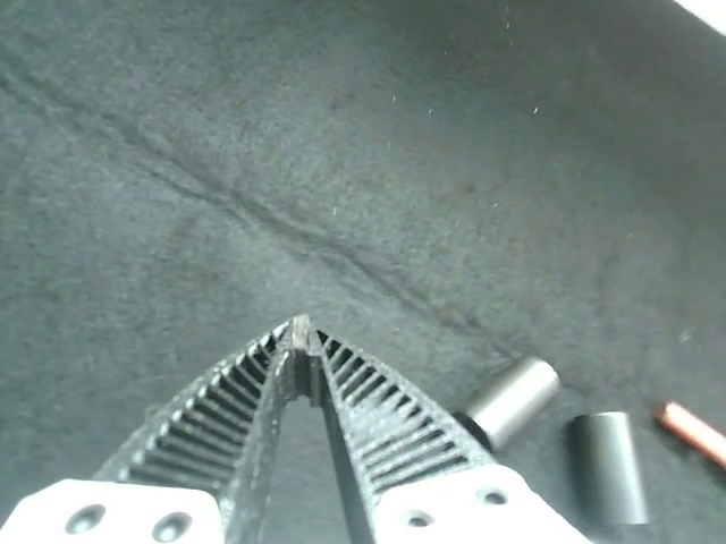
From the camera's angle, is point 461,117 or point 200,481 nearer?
point 200,481

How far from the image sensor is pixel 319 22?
27.4 centimetres

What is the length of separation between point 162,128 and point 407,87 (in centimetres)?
12.4

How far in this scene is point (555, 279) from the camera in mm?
240

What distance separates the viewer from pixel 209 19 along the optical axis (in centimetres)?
25.5

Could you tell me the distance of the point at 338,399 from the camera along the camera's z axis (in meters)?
0.103

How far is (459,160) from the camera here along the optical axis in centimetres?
25.8

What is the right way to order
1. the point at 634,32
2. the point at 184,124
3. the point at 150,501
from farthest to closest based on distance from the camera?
the point at 634,32 → the point at 184,124 → the point at 150,501

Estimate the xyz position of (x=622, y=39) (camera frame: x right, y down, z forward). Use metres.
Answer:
(0.167, -0.153, 0.332)

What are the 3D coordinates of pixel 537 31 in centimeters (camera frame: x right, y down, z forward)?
(10.5, -14.8, 31.3)

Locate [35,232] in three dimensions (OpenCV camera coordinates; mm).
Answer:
(-129, -17, 201)

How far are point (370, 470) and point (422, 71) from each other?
0.239 meters

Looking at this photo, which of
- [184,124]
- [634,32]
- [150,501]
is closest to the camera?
[150,501]

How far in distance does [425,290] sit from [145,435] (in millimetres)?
154

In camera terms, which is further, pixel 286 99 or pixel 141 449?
pixel 286 99

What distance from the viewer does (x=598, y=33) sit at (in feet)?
1.075

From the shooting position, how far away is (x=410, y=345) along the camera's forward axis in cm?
21.4

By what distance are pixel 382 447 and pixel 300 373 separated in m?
0.037

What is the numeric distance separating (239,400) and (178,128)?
0.552 feet

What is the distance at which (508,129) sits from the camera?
274mm

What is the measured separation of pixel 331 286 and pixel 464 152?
0.334 ft

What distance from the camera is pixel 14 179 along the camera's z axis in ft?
0.681

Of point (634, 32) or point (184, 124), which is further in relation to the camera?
point (634, 32)
